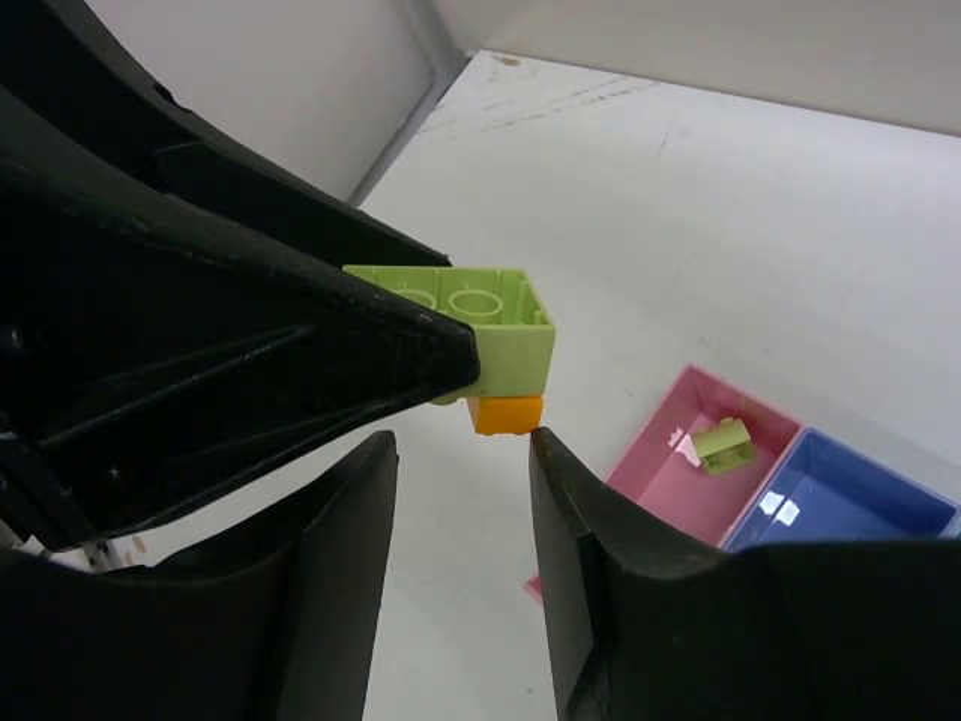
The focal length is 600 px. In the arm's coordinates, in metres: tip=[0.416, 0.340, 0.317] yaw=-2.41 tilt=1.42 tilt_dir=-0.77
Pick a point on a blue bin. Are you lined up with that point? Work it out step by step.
Blue bin: pixel (826, 494)
Going straight down, the gripper lands at: (462, 441)
Error right in the image ≈ 0.102 m
Error up in the image ≈ 0.049 m (measured in the arm's xy plane; from this camera angle, the point appears below the landing spot)
Image right, in the arm's axes = (cos(yaw), sin(yaw)) = (cos(-2.41), sin(-2.41)) = (-0.744, -0.668)
Image up, in the arm's axes = (-sin(yaw), cos(yaw)) = (0.668, -0.744)
Move = error right × image right + error up × image up = 0.102 × (-0.744, -0.668) + 0.049 × (0.668, -0.744) = (-0.043, -0.105) m
New position = tip + move = (0.416, 0.340) + (-0.043, -0.105) = (0.373, 0.235) m
Distance to move = √((-0.043)² + (-0.105)²) = 0.113 m
Lined up (within 0.02 m)? 0.113 ≥ 0.02, so no
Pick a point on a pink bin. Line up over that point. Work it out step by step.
Pink bin: pixel (662, 476)
Going straight down, the gripper lands at: (462, 441)
Error right in the image ≈ 0.009 m
Error up in the image ≈ 0.077 m (measured in the arm's xy plane; from this camera angle, the point appears below the landing spot)
Image right, in the arm's axes = (cos(yaw), sin(yaw)) = (cos(-2.41), sin(-2.41)) = (-0.744, -0.668)
Image up, in the arm's axes = (-sin(yaw), cos(yaw)) = (0.668, -0.744)
Move = error right × image right + error up × image up = 0.009 × (-0.744, -0.668) + 0.077 × (0.668, -0.744) = (0.045, -0.063) m
New position = tip + move = (0.416, 0.340) + (0.045, -0.063) = (0.461, 0.277) m
Distance to move = √(0.045² + (-0.063)²) = 0.077 m
Lined up before the move (within 0.02 m)? 0.077 ≥ 0.02, so no
